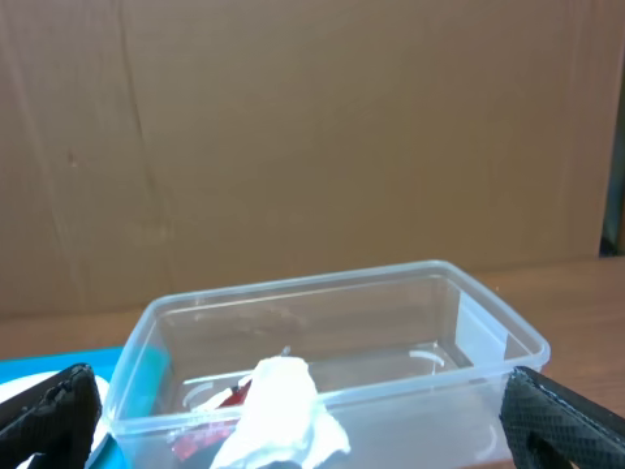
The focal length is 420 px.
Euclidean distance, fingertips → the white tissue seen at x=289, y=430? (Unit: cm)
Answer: 21.9
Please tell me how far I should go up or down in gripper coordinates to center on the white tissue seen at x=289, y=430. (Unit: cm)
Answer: 17.2 down
